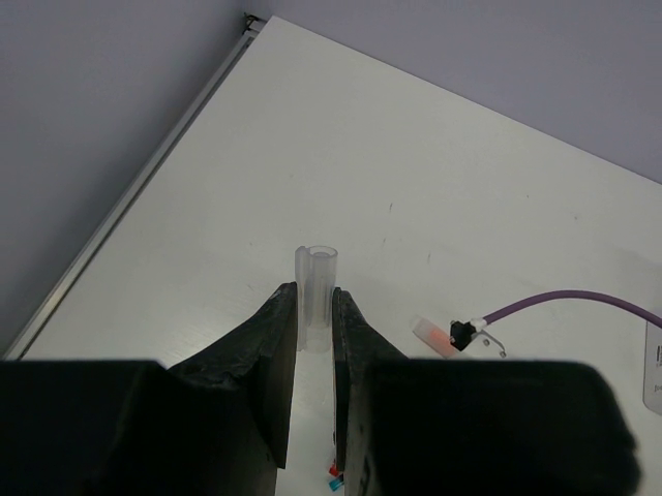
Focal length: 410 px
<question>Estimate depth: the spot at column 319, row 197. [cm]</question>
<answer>approximately 54.6cm</answer>
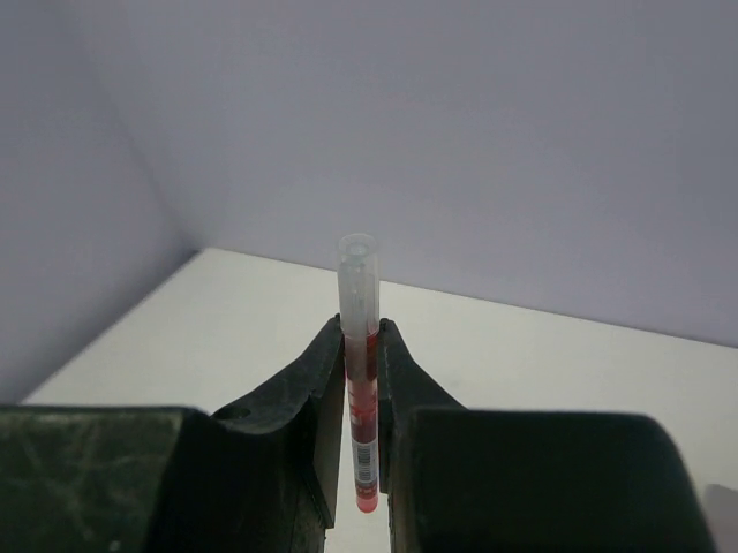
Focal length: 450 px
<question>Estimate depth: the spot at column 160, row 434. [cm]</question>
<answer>approximately 3.3cm</answer>
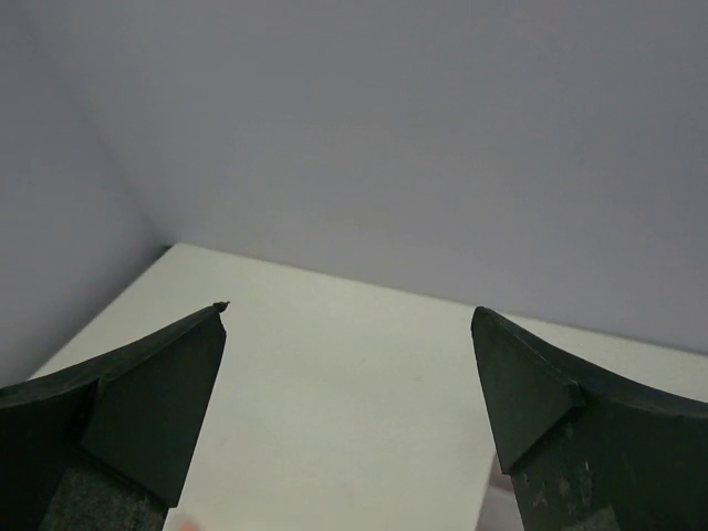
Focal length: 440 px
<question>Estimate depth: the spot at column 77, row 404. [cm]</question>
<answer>approximately 7.4cm</answer>
